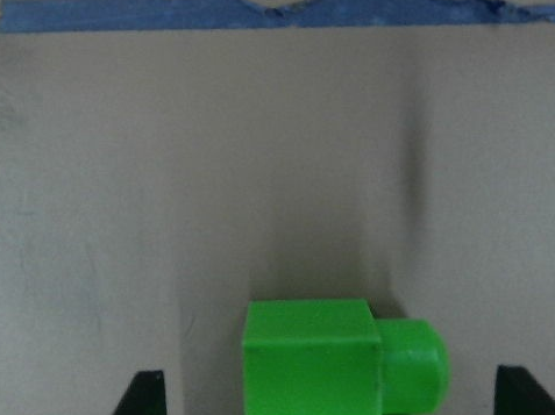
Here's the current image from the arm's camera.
The camera sees the point at (66,285) at a depth of 7.0 inches.
A straight line from the point at (250,281) to the point at (66,285) would be 2.3 inches long.
The segment joining the point at (244,21) and the point at (250,208) has a length of 2.3 inches.
The depth at the point at (250,281) is 6.9 inches.
